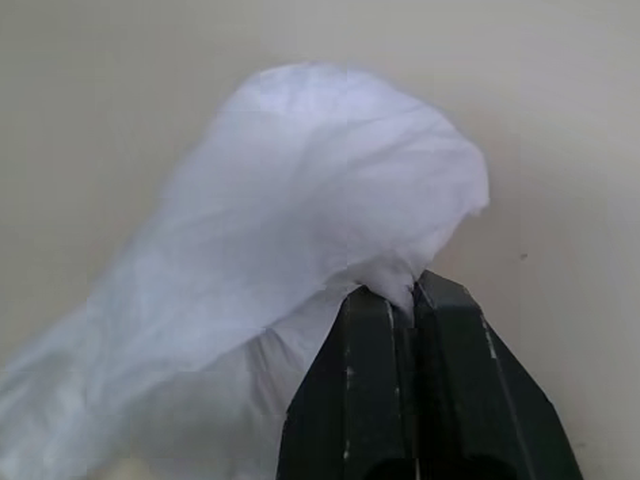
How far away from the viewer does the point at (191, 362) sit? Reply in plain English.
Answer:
The distance between the lens and the point at (191, 362) is 3.5 inches.
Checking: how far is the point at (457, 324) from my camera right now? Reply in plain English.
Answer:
The estimated depth of the point at (457, 324) from the camera is 2.8 inches.
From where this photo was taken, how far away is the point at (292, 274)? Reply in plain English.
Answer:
The distance between the lens and the point at (292, 274) is 3.6 inches.
